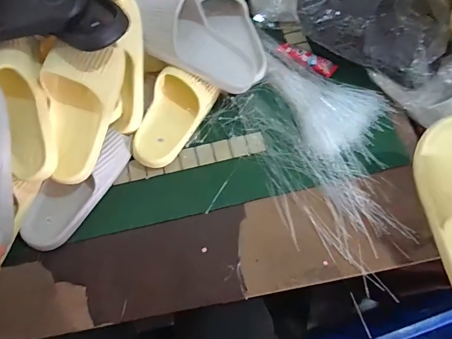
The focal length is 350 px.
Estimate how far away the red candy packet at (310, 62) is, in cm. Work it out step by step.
Edge pixels: (279, 44), (334, 73)
Physical size ≈ 11.6 cm
Apparent size = √((334 - 279)² + (73 - 44)²) = 62 px
Distance = focal length × physical size / apparent size = 350 × 11.6 / 62 = 65.5 cm
